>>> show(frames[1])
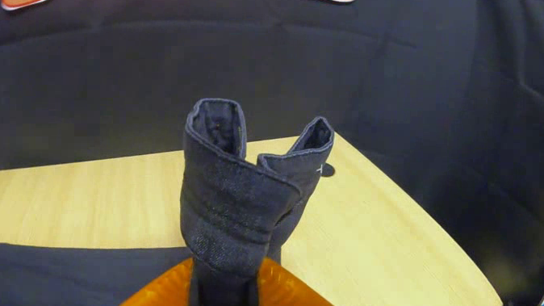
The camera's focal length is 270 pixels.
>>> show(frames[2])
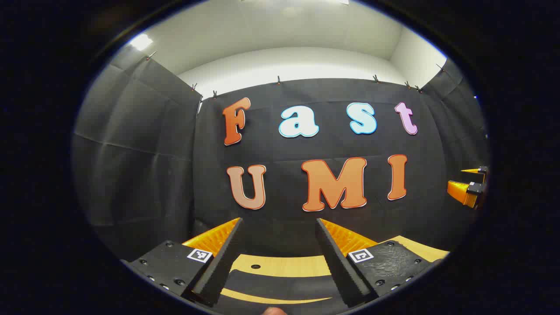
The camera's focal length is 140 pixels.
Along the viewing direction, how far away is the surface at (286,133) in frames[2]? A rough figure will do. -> approximately 832 mm
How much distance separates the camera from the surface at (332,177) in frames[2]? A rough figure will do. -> approximately 698 mm
